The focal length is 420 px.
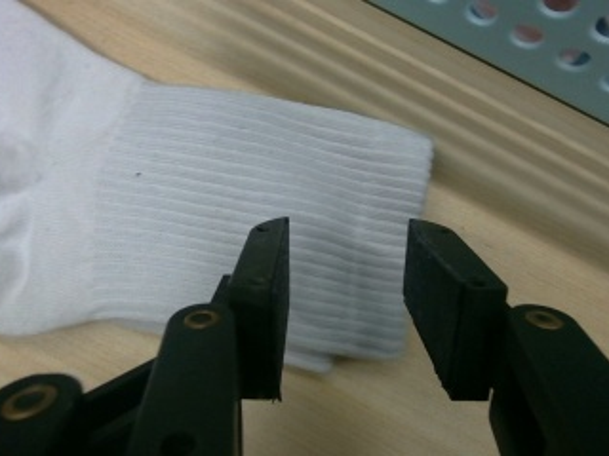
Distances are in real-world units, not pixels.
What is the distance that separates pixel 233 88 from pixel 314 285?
7.2 centimetres

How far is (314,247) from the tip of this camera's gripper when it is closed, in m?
0.02

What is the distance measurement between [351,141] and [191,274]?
0.225ft

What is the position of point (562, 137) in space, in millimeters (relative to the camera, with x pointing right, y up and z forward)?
(88, 31, 139)

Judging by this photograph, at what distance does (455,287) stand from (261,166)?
83 mm

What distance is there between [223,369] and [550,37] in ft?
0.41

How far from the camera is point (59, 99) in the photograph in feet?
0.46

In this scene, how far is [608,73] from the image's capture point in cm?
11.6

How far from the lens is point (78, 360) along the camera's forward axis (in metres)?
0.13

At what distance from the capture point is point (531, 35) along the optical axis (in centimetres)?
11.8

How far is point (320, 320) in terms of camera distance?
5.22 inches

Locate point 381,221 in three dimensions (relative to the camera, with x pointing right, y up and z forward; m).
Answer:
(0.025, 0.002, 0.136)

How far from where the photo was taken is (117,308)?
13.3 centimetres

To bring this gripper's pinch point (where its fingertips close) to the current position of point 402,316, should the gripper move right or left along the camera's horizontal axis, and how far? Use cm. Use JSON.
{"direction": "right", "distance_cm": 2.0}

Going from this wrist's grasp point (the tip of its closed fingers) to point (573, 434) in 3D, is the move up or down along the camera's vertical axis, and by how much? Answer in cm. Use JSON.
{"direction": "down", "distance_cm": 1.8}

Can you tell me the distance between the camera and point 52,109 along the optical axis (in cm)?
14.0

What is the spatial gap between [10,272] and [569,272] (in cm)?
18.2

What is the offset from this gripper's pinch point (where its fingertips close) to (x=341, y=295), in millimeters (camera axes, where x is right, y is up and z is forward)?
(1, -15, 21)

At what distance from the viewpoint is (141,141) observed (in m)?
0.14

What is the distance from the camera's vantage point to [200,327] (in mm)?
65

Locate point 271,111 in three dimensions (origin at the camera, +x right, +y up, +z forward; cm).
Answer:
(-1.1, 4.0, 14.0)

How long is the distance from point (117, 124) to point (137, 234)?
1.51 inches
